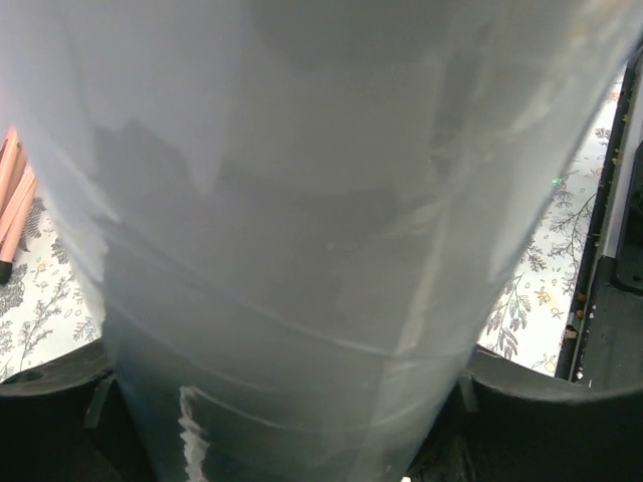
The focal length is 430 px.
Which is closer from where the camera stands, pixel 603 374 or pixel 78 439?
pixel 78 439

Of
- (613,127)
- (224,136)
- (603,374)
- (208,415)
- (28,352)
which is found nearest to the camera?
(224,136)

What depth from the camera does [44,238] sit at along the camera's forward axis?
0.492 m

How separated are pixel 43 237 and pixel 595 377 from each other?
0.574 m

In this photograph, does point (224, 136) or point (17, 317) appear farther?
point (17, 317)

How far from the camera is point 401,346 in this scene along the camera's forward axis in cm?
6.7

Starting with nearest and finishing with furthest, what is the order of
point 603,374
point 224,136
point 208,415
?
point 224,136
point 208,415
point 603,374

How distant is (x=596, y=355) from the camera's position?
0.351 m

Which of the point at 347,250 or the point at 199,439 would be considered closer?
the point at 347,250

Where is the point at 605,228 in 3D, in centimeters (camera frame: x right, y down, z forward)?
(26.9, -1.2, 42.3)

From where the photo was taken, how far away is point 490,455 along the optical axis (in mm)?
67

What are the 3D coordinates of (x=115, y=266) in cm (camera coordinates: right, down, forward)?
(-3.1, 0.4, 6.2)

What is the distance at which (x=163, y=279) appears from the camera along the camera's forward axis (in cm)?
6.0

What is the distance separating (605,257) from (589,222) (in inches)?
1.79

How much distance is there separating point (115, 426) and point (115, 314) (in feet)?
0.079

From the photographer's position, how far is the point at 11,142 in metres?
0.463

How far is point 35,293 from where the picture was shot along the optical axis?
0.443 metres

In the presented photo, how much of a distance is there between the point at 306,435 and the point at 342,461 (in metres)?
0.011

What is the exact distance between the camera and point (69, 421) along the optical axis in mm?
64

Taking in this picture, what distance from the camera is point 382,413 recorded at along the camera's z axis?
74mm

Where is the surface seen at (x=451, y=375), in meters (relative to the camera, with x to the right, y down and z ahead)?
(0.023, 0.024, 0.079)
